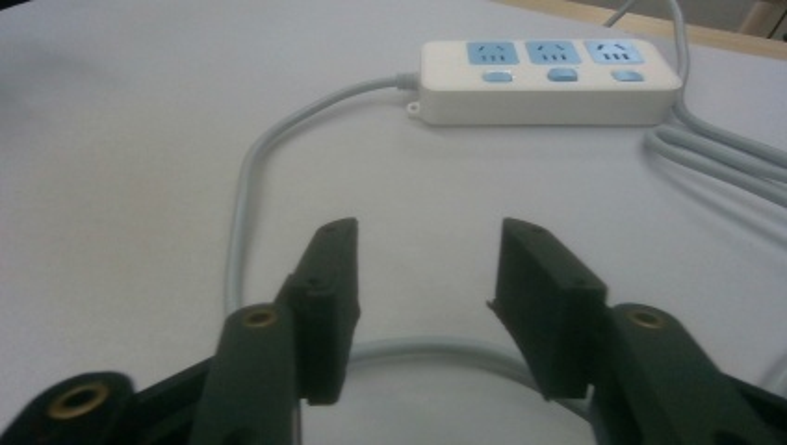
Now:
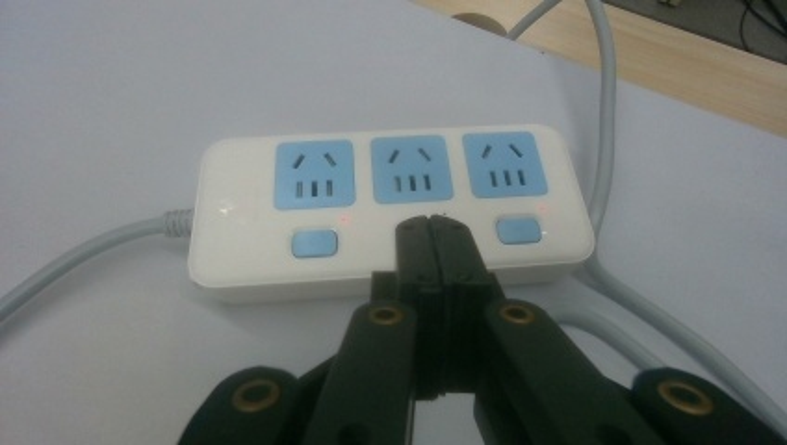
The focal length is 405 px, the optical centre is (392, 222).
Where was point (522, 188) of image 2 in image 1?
[627, 60]
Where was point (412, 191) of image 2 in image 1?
[555, 60]
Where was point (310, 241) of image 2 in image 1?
[495, 76]
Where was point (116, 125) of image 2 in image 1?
[349, 56]
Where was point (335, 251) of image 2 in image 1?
[510, 79]
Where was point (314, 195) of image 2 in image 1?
[493, 60]
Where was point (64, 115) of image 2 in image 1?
[317, 53]
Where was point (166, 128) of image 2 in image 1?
[380, 58]
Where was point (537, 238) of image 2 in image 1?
[641, 79]
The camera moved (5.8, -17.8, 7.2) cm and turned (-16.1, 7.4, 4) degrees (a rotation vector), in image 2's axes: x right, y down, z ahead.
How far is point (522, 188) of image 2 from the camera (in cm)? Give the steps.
Same point in image 1: (627, 60)
Lens distortion: small
Corrected for the turn = (627, 60) rotated by (16.1, -7.4, -4) degrees = (578, -93)
Shift in y = -93 - 188 = -281 px
Pixels from centre = -93 - 222 = -315 px
Depth = (focal length · move down - pixels from centre · move ahead) / shift = (405 · (-17.8) - (-315) · 7.2) / (-281) = (-7209 - (-2268)) / (-281) = -4941 / (-281) = 17.6 cm
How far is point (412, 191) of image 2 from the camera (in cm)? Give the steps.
Same point in image 1: (555, 60)
Lens distortion: small
Corrected for the turn = (555, 60) rotated by (16.1, -7.4, -4) degrees = (502, -93)
Shift in y = -93 - 191 = -284 px
Pixels from centre = -93 - 222 = -315 px
Depth = (focal length · move down - pixels from centre · move ahead) / shift = (405 · (-17.8) - (-315) · 7.2) / (-284) = (-7209 - (-2268)) / (-284) = -4941 / (-284) = 17.4 cm
